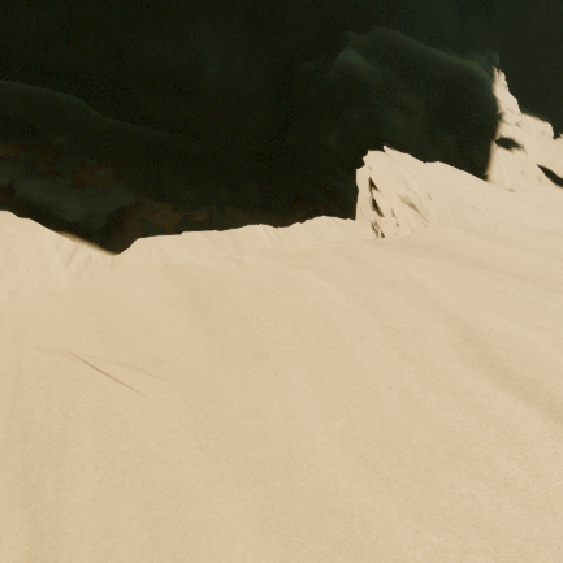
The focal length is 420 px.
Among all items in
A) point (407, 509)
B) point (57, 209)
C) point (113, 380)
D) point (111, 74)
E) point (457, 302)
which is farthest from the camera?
point (57, 209)

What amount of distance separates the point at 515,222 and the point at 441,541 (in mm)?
16031

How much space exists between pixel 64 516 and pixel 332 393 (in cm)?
210

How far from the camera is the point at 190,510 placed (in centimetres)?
286

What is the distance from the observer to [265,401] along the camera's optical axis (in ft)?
11.4

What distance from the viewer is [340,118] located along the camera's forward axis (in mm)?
22975

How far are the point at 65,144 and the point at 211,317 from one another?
2143 centimetres

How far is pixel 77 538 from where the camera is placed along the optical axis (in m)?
2.78

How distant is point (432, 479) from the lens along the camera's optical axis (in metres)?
2.88

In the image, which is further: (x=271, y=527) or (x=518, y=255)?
(x=518, y=255)

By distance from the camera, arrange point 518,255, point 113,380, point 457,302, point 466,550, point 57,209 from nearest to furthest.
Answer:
point 466,550 → point 113,380 → point 457,302 → point 518,255 → point 57,209

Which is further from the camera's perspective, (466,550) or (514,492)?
(514,492)

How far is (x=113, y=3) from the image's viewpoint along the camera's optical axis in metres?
16.8

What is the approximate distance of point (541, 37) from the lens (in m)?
34.0

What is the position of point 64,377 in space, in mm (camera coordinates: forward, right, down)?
(3811, -2033, 877)

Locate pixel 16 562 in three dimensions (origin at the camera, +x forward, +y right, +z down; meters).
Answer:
(2.73, -1.71, 1.77)

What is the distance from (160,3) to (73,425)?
68.7 feet

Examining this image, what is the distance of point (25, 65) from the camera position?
1602cm

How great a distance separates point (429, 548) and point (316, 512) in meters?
0.62

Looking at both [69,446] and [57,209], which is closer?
[69,446]

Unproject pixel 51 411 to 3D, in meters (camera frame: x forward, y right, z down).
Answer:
(3.55, -2.00, 1.10)

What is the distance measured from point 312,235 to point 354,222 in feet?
10.0

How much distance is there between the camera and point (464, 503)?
2.69 m
